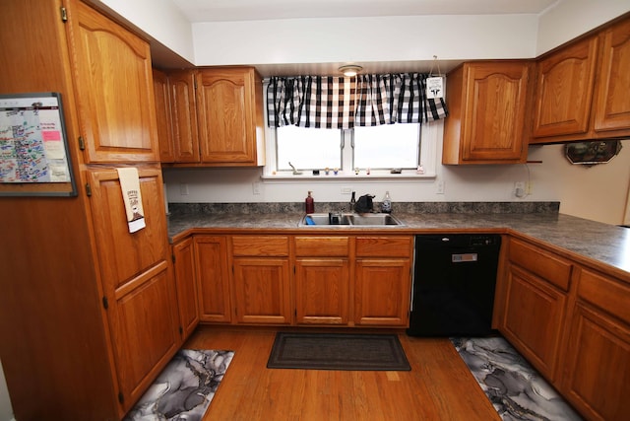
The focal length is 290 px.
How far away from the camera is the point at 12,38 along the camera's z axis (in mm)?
1157

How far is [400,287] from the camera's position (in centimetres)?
220

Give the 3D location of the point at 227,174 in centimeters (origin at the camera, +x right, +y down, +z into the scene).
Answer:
(-84, -35, 276)

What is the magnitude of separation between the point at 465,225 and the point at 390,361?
1132mm

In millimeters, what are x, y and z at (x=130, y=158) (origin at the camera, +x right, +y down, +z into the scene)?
(-991, -280, 1537)

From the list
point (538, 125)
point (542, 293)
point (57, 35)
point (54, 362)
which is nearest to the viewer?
point (57, 35)

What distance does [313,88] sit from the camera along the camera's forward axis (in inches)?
99.9

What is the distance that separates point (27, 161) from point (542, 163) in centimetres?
355

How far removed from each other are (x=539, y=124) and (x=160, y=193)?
9.08ft

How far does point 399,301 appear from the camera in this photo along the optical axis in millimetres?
2211

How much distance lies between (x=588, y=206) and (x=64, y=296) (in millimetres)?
3627

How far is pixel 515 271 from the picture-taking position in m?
2.02

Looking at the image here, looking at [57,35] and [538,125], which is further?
[538,125]

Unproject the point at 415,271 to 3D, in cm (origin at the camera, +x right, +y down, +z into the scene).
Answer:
(76, 46, 215)

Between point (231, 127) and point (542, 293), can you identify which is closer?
point (542, 293)

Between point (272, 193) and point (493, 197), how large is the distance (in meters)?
2.09

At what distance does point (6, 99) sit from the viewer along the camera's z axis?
1.19m

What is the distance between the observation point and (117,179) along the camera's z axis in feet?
4.67

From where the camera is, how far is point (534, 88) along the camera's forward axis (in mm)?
2215

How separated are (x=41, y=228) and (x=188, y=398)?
122 centimetres

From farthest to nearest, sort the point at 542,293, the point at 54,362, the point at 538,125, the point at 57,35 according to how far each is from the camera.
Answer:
the point at 538,125 > the point at 542,293 > the point at 54,362 > the point at 57,35

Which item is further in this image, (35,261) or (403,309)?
(403,309)

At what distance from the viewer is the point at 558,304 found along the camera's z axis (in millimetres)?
1630
